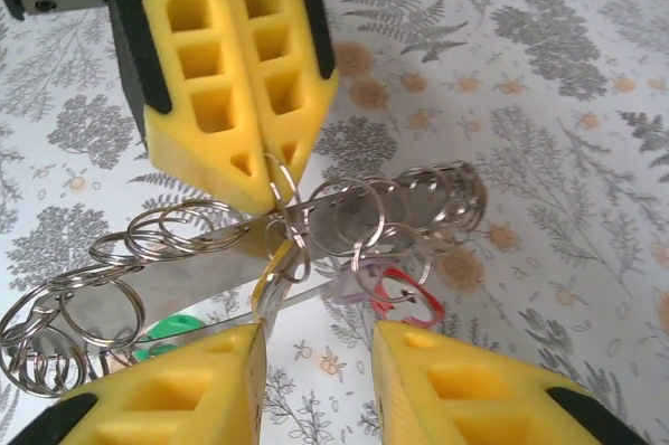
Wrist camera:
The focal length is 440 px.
**Question:** If you set aside whichever of the green key at column 170, row 331 and the yellow-headed key at column 271, row 283 is farther from the camera, is the yellow-headed key at column 271, row 283 what remains?
[A] yes
[B] no
**Answer:** A

**Question:** If the yellow-headed key at column 271, row 283 were spun around to face directly away from the green key at column 170, row 331, which side of the picture would it be facing, right or left?
[A] left
[B] right
**Answer:** B

**Question:** Turn the picture a full 360 degrees. Is the green key at column 170, row 331 now to the right or left of the yellow-headed key at column 271, row 283?
[A] left
[B] right
**Answer:** A

